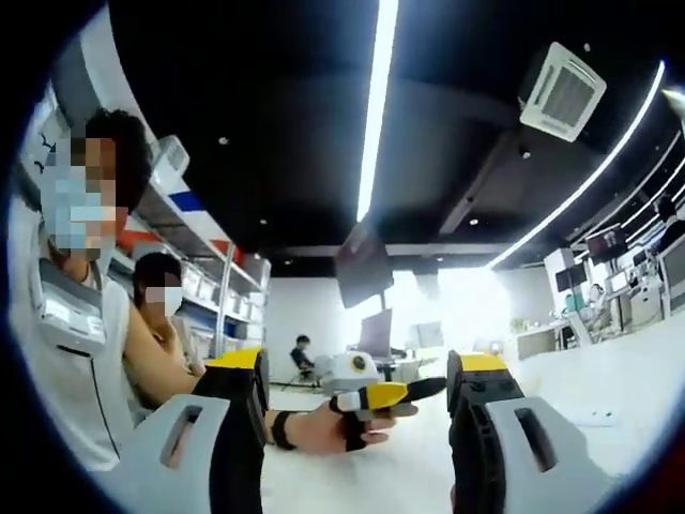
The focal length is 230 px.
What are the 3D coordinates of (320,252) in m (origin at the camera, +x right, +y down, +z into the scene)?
(-0.661, 0.069, 4.257)

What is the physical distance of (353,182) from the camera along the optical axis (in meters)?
2.851

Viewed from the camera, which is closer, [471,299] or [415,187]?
[415,187]

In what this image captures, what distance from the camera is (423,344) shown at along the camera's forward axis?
4.245 meters

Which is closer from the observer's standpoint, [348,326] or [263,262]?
[263,262]

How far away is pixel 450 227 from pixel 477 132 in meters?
2.104

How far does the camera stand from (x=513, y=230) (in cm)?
407.1

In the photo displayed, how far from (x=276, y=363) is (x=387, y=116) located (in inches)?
191.56

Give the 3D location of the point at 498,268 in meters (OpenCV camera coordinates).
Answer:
(3.891, 0.539, 5.319)

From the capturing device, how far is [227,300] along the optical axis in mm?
2188

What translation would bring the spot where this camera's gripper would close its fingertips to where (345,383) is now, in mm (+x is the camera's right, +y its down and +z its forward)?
(-26, 140, 158)

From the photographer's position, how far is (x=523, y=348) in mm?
2782

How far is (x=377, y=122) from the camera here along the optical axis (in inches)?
66.14

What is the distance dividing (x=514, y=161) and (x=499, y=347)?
3145 millimetres

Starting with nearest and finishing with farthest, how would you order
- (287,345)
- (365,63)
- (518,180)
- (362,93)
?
(365,63) < (362,93) < (518,180) < (287,345)

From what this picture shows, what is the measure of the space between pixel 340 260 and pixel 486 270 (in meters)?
5.362

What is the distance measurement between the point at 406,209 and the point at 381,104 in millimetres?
2196

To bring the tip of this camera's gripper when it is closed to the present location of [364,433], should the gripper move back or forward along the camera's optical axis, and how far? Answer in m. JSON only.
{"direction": "forward", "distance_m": 0.127}

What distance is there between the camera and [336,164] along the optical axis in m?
2.556

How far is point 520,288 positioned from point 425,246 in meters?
3.391

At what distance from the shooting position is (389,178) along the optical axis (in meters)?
2.920

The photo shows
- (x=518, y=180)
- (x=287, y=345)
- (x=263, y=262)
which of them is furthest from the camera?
(x=287, y=345)

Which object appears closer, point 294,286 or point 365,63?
point 365,63

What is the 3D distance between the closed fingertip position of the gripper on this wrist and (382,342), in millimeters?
886

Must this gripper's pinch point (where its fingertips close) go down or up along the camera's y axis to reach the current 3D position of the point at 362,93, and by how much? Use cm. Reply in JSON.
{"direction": "up", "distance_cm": 146.5}

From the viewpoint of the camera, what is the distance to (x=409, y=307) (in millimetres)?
4873

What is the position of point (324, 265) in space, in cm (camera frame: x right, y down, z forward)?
(-67.9, 36.4, 498.7)
